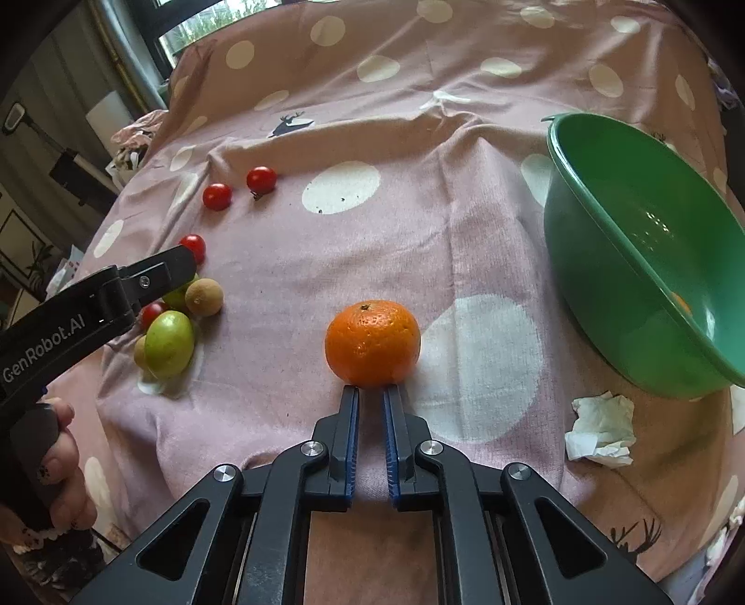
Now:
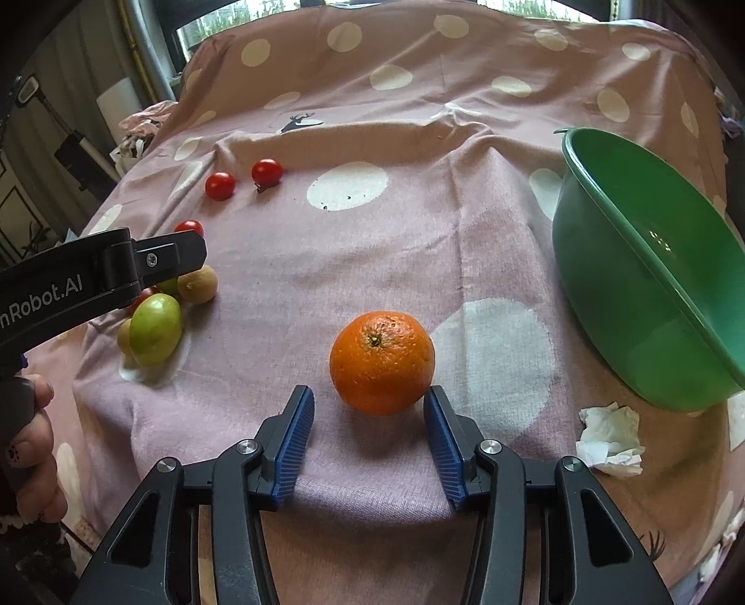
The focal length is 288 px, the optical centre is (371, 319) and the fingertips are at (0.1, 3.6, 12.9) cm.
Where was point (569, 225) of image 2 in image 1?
[559, 213]
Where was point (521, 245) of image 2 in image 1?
[510, 240]
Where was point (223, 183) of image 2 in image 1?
[220, 194]
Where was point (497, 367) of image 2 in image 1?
[488, 362]
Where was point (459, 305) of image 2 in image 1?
[451, 302]
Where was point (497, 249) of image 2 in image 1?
[487, 244]
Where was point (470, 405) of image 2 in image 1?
[463, 399]
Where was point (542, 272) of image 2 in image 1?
[530, 266]
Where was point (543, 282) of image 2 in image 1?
[531, 277]
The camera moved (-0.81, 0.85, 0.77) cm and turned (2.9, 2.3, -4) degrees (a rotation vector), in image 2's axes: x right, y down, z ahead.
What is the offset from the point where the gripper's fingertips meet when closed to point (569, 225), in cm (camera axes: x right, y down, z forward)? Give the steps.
In image 1: (559, 213)
Lens distortion: too large to triangulate
Depth ≈ 11.8 cm
Right of the camera ≈ 10.3 cm
Down from the camera ≈ -4.9 cm
From the fingertips = (right, down, depth) − fingertips = (10.3, -4.9, 11.8) − (0.1, 3.6, 12.9) = (10.2, -8.5, -1.1) cm
Between the fingers? no
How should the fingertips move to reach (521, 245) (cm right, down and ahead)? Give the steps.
In image 1: (510, 240)
Lens distortion: too large to triangulate
Depth ≈ 12.8 cm
Right of the camera ≈ 7.6 cm
Down from the camera ≈ -3.7 cm
From the fingertips = (right, down, depth) − fingertips = (7.6, -3.7, 12.8) − (0.1, 3.6, 12.9) = (7.5, -7.3, -0.1) cm
Between the fingers? no
